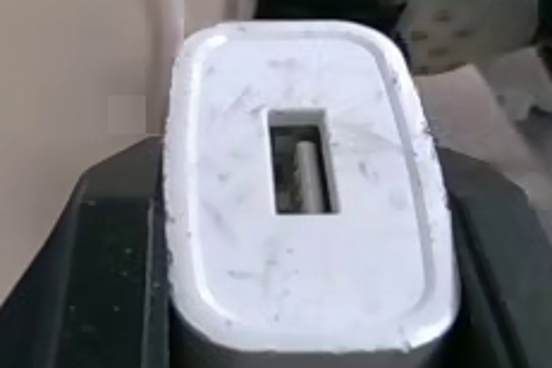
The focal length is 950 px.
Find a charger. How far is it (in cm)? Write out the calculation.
Location: (309, 311)
Endpoints: (172, 311), (456, 303)
Size in pixels = sqrt((456 - 172)^2 + (311 - 303)^2) = 284 px
Actual size ≈ 2.1 cm
Distance = focal length * actual size / size in pixels = 950 * 2.1 / 284 = 7.0 cm
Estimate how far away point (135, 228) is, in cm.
7.6
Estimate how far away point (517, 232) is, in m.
0.075
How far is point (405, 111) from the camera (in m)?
0.084
